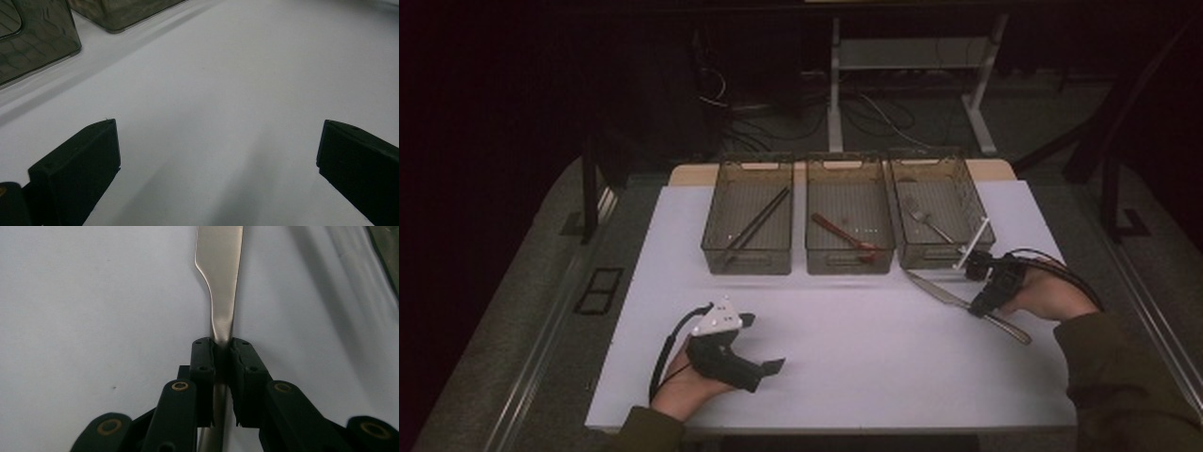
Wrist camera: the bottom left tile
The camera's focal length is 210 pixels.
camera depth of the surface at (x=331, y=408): 11 centimeters.
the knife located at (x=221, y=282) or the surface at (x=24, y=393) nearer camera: The knife located at (x=221, y=282).
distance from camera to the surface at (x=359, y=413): 11 centimeters.
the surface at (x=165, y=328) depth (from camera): 11 centimeters.
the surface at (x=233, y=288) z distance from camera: 9 centimeters.
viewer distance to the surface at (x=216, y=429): 10 centimeters.
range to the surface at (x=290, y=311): 10 centimeters.
